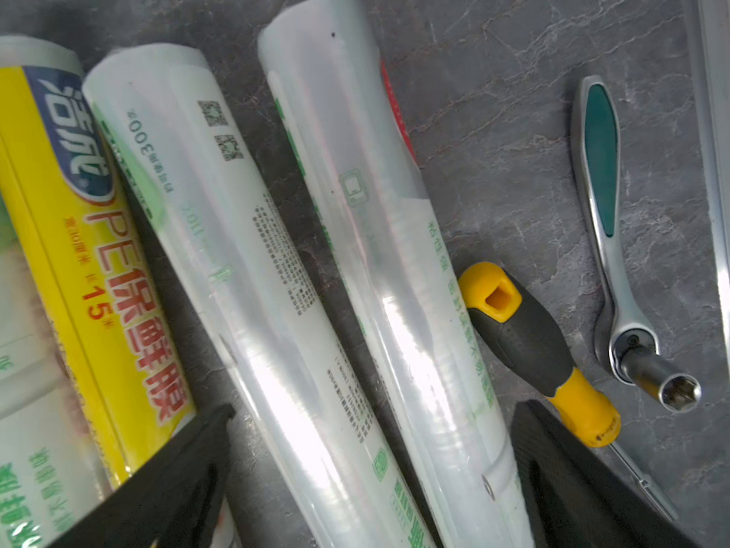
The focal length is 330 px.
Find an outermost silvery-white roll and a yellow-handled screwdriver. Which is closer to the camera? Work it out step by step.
Outermost silvery-white roll: at (317, 49), depth ~ 12.8 cm
Yellow-handled screwdriver: at (520, 331), depth ~ 15.5 cm
Depths: 12.8 < 15.5
Closer: outermost silvery-white roll
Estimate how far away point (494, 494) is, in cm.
14.7
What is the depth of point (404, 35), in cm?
17.0
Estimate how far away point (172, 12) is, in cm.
16.5
